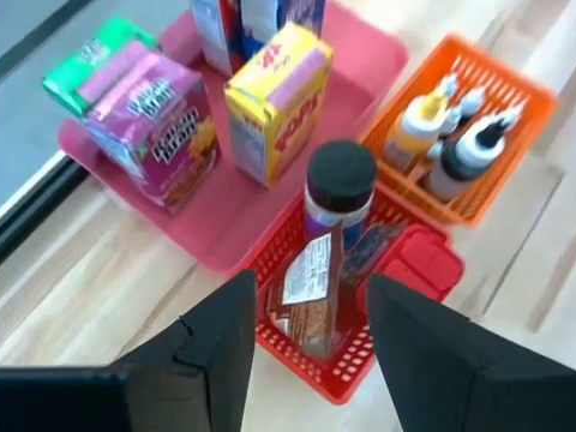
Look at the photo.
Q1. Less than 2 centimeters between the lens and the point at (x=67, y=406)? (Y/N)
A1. N

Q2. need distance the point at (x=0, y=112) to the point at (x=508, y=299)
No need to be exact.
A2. Close to 156 centimeters.

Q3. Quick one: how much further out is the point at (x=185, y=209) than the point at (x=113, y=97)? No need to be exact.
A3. The point at (x=185, y=209) is 11 centimeters farther back.

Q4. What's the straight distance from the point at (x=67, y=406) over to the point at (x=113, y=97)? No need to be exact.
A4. approx 25 centimeters

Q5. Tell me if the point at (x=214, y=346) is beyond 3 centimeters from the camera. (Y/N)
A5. Y

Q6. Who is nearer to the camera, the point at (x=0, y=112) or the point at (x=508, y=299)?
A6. Pretty sure it's the point at (x=508, y=299).

